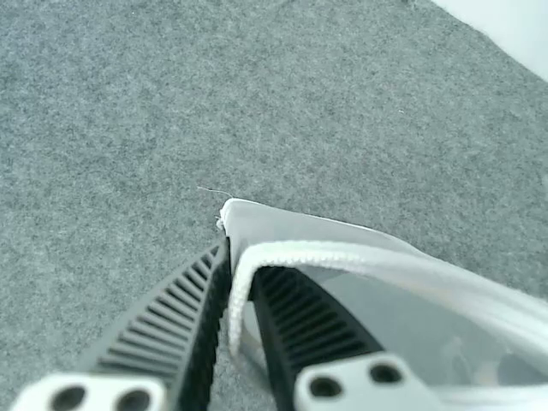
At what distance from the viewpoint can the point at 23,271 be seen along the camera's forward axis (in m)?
0.27

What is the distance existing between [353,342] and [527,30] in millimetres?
427

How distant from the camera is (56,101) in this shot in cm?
30.8

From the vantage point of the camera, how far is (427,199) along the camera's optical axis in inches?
12.51

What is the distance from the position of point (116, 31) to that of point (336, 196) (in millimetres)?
237

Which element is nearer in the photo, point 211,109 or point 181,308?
point 181,308

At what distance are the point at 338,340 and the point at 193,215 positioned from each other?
217mm

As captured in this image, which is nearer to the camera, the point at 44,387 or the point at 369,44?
the point at 44,387

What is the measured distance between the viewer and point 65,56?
12.65 inches

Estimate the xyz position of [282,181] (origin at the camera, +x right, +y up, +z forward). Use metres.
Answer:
(0.007, 0.023, 0.307)

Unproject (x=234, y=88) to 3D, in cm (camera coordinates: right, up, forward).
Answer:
(-3.4, 10.4, 33.3)

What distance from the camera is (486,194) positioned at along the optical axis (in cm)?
32.4

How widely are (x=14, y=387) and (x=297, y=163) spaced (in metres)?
0.25

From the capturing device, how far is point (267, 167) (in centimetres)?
31.1

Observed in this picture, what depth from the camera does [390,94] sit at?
0.35 metres

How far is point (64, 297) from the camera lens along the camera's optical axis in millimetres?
264

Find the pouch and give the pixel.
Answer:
(360, 282)
